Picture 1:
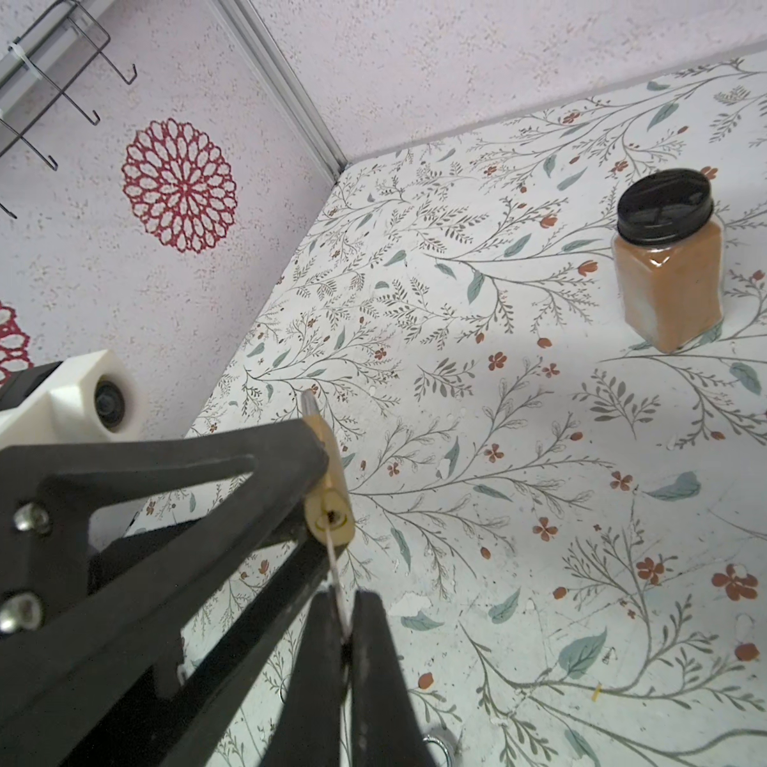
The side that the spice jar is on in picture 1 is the right.
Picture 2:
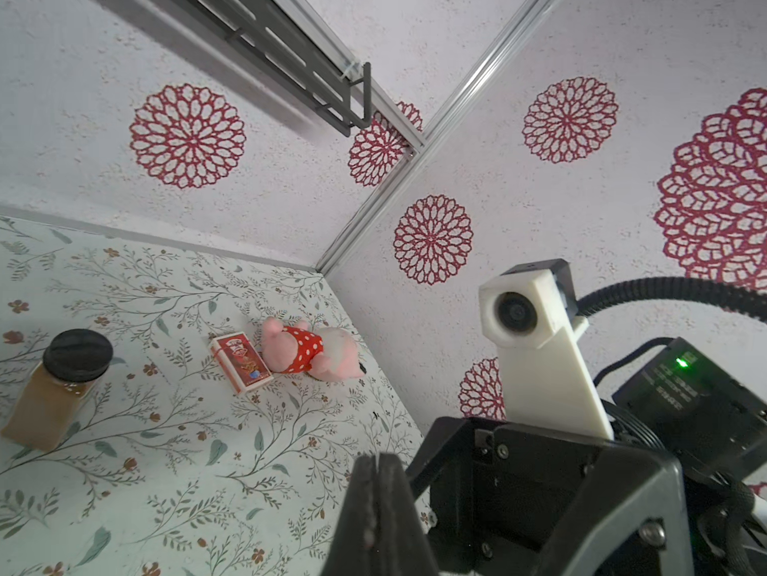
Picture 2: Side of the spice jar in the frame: left.
